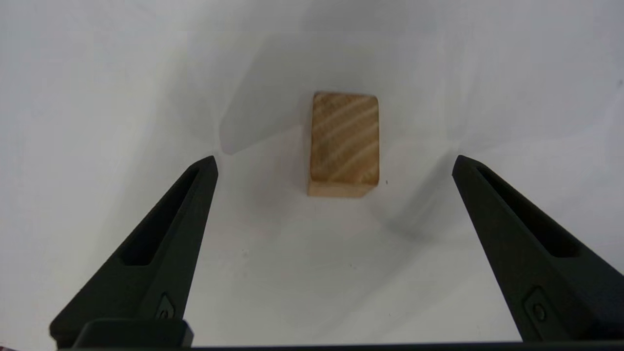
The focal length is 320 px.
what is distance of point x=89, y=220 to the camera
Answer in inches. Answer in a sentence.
It's about 6.1 inches away.
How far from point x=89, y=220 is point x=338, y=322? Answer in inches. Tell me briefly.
Roughly 6.0 inches.
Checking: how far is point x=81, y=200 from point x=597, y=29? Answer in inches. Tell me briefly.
Looks like 8.7 inches.
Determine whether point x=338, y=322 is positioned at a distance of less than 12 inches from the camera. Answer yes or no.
Yes.
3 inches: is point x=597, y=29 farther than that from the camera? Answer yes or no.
Yes.
